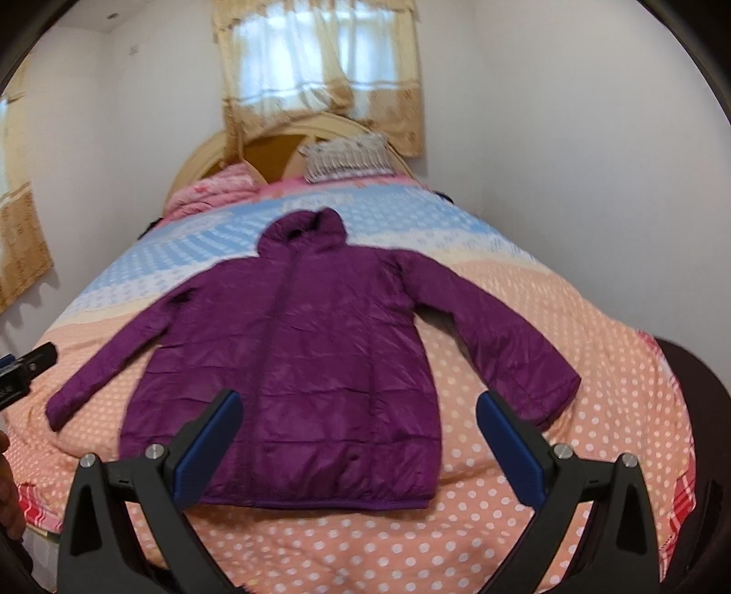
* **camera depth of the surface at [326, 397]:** 282 mm.
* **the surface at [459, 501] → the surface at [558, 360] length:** 216 mm.
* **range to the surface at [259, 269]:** 572 mm.
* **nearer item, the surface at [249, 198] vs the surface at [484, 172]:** The surface at [249, 198].
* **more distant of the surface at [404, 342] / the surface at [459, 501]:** The surface at [404, 342].
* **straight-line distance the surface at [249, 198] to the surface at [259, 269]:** 1079 mm.
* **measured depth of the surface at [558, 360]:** 288 mm.
